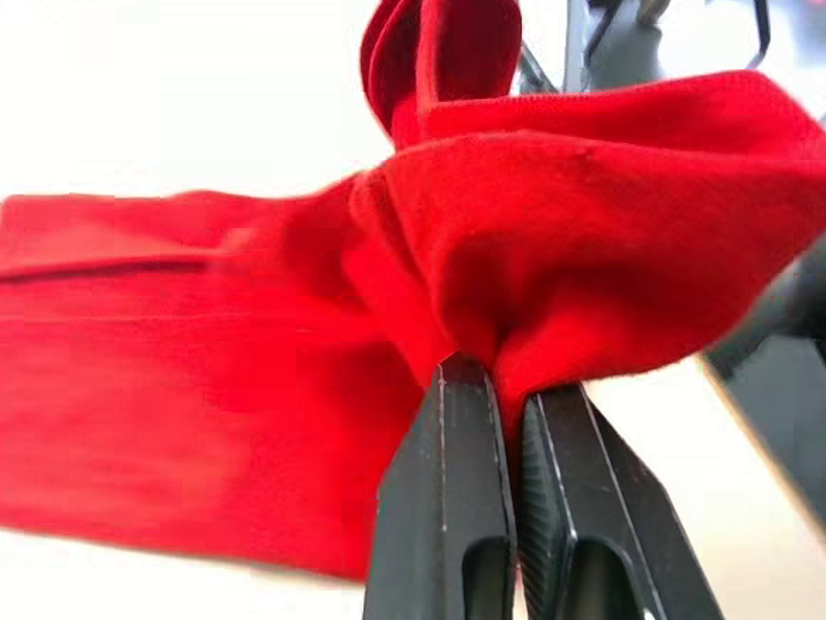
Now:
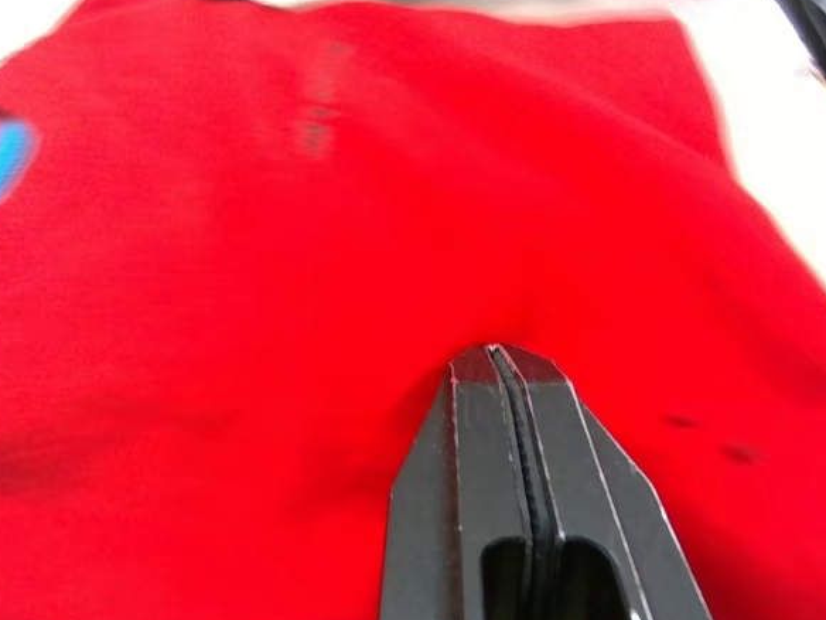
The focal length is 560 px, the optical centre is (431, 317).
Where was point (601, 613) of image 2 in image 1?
on the gripper
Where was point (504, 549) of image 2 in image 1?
on the gripper
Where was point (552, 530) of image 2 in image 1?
on the gripper
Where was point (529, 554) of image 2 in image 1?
on the gripper
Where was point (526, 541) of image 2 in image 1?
on the gripper
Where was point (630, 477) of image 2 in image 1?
on the gripper
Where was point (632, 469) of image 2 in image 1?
on the gripper
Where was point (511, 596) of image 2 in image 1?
on the gripper
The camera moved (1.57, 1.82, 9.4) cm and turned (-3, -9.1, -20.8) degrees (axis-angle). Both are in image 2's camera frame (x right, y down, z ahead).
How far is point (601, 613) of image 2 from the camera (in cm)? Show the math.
Match in image 1: it moves with the camera, so can't triangulate
Estimated depth ≈ 5.5 cm
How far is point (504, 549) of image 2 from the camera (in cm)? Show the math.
Match in image 1: it moves with the camera, so can't triangulate
Estimated depth ≈ 5.6 cm
